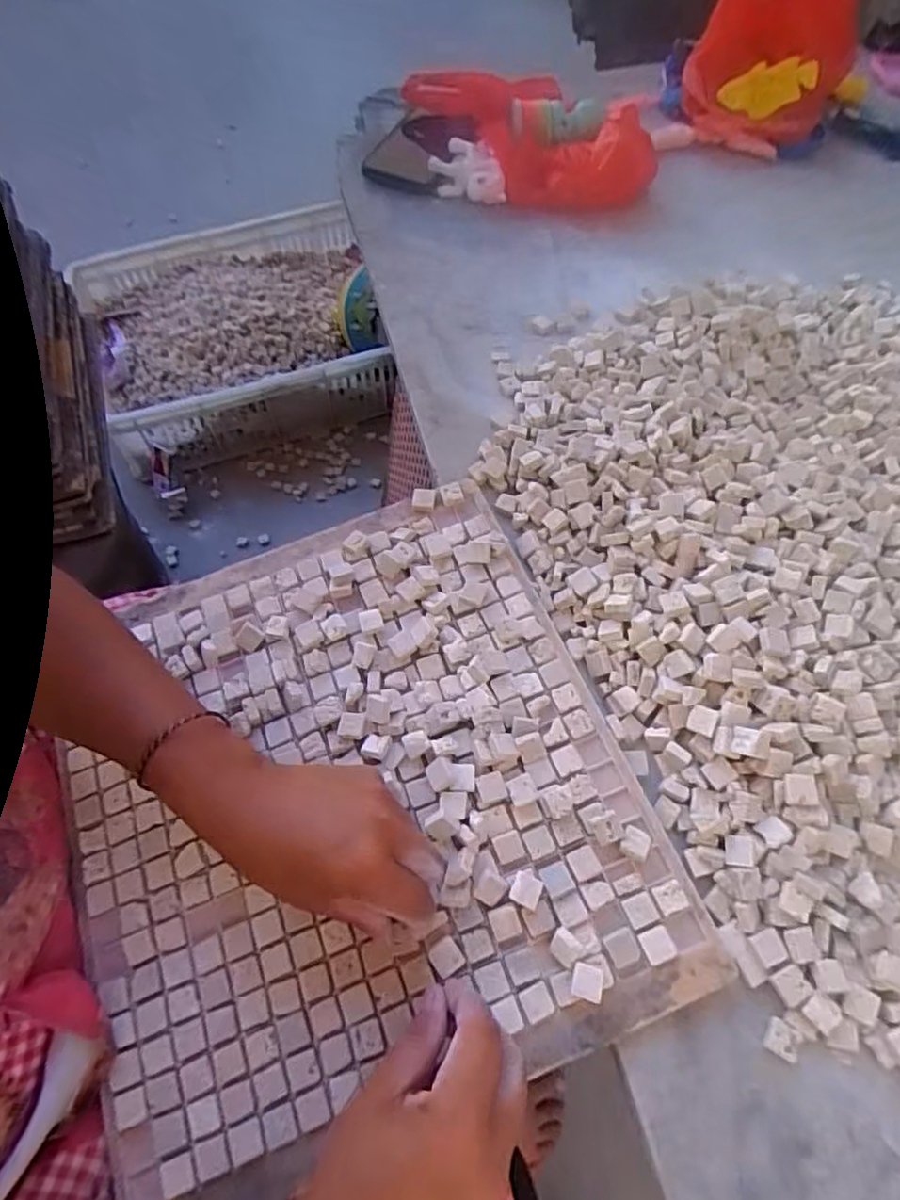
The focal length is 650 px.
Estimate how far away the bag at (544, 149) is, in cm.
67.6
